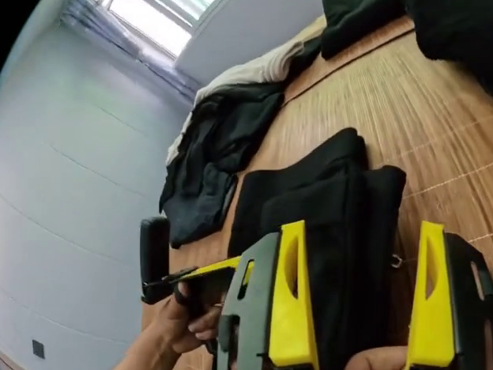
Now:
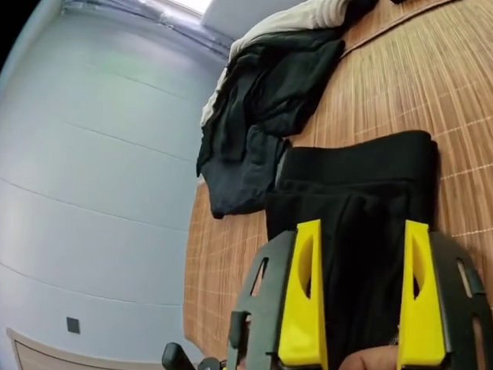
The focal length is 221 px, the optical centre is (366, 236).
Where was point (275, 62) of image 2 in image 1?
[230, 110]
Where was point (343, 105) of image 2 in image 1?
[276, 145]
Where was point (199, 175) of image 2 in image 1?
[161, 211]
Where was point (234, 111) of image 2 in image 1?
[195, 150]
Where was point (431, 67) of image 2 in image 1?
[337, 110]
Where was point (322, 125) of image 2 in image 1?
[261, 161]
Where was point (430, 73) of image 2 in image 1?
[335, 115]
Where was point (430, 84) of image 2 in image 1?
[333, 123]
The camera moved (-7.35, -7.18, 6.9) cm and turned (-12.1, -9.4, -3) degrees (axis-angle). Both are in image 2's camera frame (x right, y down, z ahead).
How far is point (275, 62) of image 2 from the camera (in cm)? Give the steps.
Same point in image 1: (230, 110)
Lens distortion: too large to triangulate
Estimated depth ~ 42.8 cm
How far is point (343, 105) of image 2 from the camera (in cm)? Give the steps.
Same point in image 1: (276, 145)
Lens distortion: too large to triangulate
Estimated depth ~ 34.7 cm
